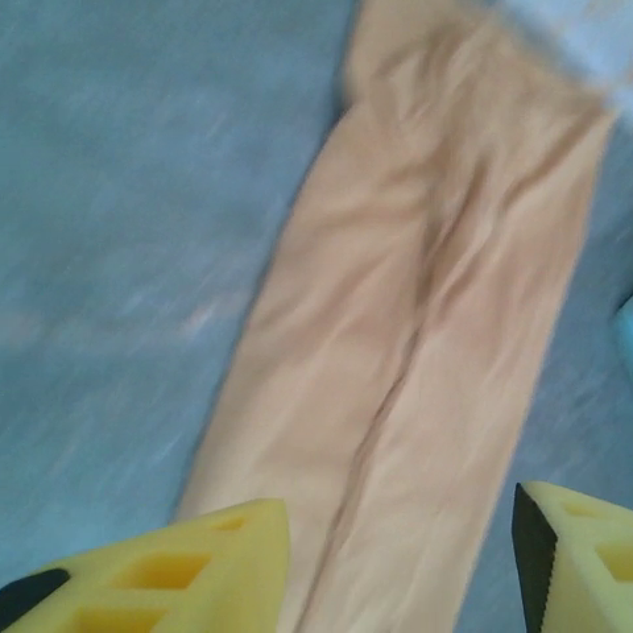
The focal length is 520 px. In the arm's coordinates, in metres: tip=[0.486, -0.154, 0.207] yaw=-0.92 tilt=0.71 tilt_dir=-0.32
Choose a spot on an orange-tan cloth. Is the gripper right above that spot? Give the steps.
Orange-tan cloth: pixel (380, 385)
Going straight down, the gripper lands at: (176, 369)
Offset right in the image ≈ 0.115 m
Offset up in the image ≈ -0.022 m
Image right, in the arm's axes = (cos(yaw), sin(yaw)) = (cos(-0.92), sin(-0.92)) = (0.606, -0.796)
Image up, in the arm's axes = (-sin(yaw), cos(yaw)) = (0.796, 0.606)
Move = offset right * image right + offset up * image up = 0.115 * (0.606, -0.796) + (-0.022) * (0.796, 0.606) = (0.052, -0.105) m
Goal = tip + move = (0.486, -0.154) + (0.052, -0.105) = (0.538, -0.259) m
Distance to move = sqrt(0.052^2 + (-0.105)^2) = 0.117 m
Lined up (within 0.02 m)? 0.117 >= 0.02, so no
